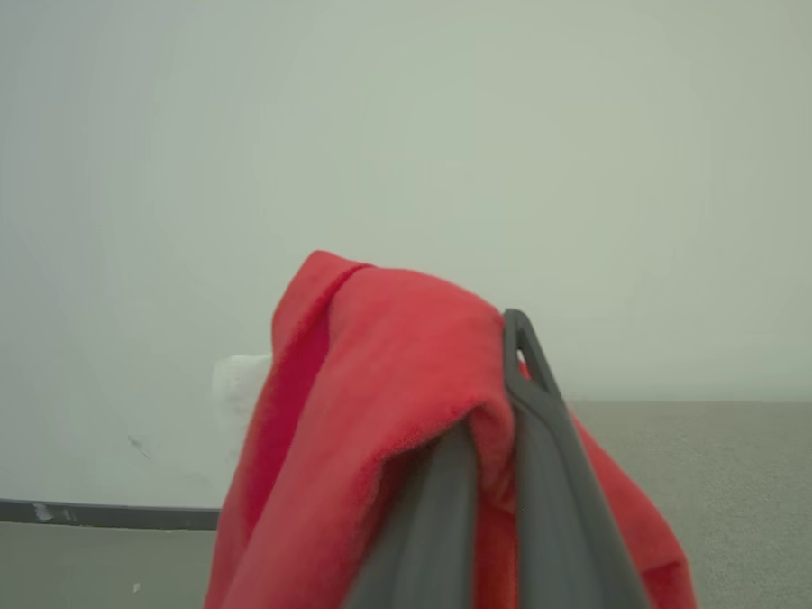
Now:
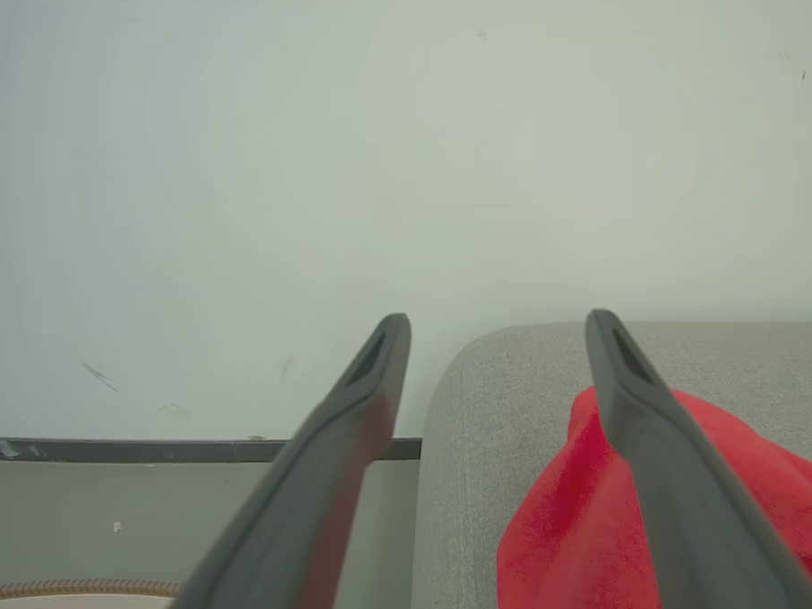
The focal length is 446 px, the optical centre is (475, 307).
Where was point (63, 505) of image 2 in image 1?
[90, 566]
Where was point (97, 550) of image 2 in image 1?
[119, 608]
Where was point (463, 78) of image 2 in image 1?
[451, 213]
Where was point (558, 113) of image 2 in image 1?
[524, 237]
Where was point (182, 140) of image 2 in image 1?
[236, 256]
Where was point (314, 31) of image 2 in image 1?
[343, 182]
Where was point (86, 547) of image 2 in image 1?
[109, 604]
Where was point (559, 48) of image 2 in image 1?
[522, 192]
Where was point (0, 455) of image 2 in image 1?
[35, 518]
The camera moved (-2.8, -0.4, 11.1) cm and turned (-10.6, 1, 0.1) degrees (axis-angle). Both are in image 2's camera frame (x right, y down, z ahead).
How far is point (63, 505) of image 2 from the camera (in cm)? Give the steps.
In image 1: (90, 566)
Lens distortion: too large to triangulate
Estimated depth ≈ 60.1 cm
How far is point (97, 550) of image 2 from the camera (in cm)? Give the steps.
In image 1: (119, 608)
Lens distortion: too large to triangulate
Estimated depth ≈ 55.2 cm
